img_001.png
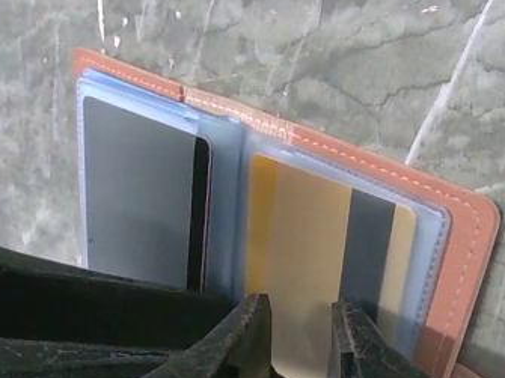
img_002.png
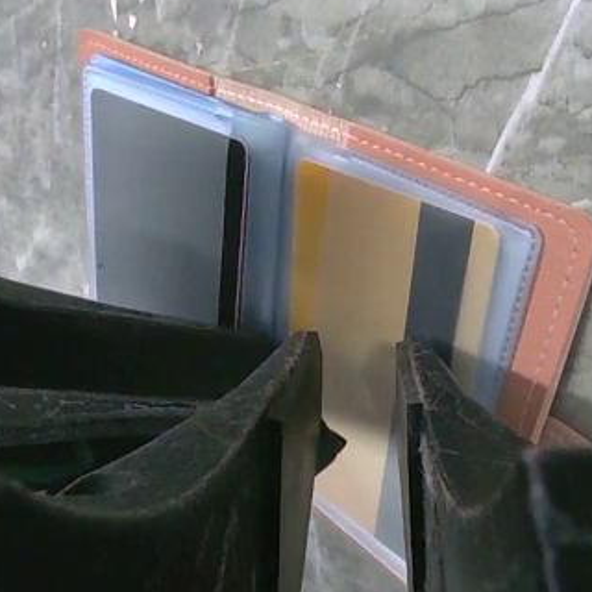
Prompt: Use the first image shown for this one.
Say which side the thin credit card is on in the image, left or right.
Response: right

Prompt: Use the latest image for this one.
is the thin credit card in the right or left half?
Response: right

